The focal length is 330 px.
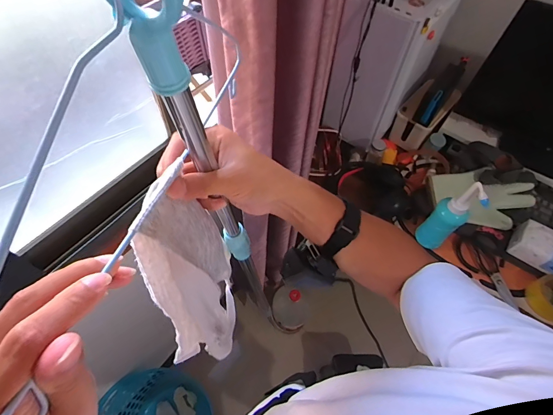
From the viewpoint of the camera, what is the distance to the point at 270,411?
16.24 inches

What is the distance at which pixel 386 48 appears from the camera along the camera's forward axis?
2.505 feet

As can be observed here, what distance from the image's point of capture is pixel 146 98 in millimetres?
609

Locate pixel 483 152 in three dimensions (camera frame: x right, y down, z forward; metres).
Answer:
(0.605, -0.160, 0.969)

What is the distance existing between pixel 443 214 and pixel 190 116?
0.739 metres

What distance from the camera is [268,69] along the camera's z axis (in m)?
0.494

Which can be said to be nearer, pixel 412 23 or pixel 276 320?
pixel 412 23

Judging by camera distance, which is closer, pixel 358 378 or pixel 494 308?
pixel 494 308

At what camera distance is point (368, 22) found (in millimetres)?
743

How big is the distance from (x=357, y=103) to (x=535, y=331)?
76.0cm

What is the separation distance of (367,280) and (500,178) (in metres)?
0.768

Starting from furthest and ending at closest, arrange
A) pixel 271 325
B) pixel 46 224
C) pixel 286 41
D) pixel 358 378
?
pixel 271 325
pixel 46 224
pixel 286 41
pixel 358 378

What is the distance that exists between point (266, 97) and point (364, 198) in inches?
22.51

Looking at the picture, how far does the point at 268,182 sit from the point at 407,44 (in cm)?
65.9

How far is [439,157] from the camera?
3.385 feet

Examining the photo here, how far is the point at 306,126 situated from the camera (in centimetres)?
69.1

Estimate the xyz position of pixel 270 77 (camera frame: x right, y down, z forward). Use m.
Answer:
(-0.009, -0.198, 0.506)

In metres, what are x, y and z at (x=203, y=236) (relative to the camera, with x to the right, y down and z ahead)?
(-0.067, 0.027, 0.309)

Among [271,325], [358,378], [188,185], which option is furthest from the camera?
[271,325]

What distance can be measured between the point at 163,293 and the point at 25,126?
1.077 ft

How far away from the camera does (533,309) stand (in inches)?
32.94

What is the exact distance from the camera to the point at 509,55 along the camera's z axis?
38.52 inches

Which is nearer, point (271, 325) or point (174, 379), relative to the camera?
point (174, 379)
